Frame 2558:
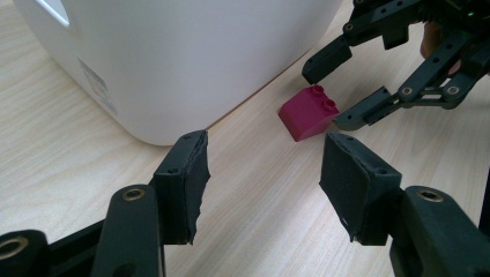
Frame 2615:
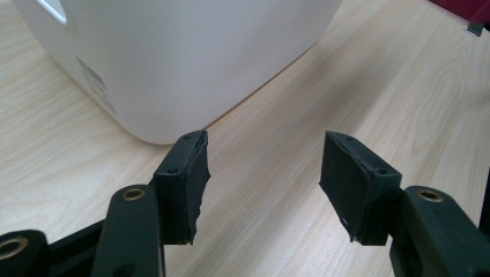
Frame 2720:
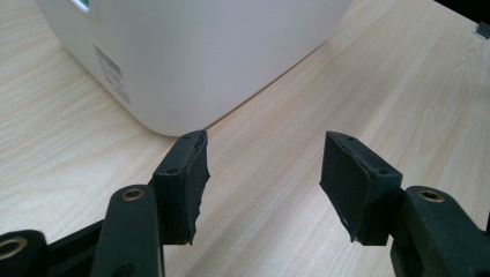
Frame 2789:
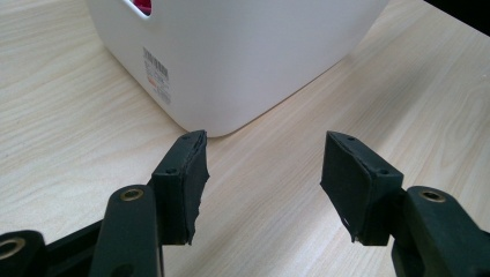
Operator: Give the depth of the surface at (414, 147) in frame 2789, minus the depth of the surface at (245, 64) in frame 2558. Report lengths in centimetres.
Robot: 6.6 centimetres
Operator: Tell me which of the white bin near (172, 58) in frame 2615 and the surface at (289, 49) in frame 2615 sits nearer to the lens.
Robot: the white bin near (172, 58) in frame 2615
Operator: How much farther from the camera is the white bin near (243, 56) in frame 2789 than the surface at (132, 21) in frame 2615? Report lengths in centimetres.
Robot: 3.6 centimetres
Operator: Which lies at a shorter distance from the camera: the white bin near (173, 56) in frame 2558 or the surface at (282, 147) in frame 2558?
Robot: the white bin near (173, 56) in frame 2558
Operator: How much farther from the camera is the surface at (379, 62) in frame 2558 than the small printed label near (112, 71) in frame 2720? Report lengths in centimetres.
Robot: 15.4 centimetres
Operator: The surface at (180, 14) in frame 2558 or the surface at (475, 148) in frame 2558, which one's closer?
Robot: the surface at (180, 14) in frame 2558
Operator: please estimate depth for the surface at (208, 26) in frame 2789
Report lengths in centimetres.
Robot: 11.3 centimetres
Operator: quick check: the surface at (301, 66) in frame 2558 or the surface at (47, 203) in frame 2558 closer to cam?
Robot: the surface at (47, 203) in frame 2558
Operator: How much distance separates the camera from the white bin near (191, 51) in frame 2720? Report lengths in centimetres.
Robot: 12.1 centimetres
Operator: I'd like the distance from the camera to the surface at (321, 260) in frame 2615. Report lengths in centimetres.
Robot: 16.4 centimetres
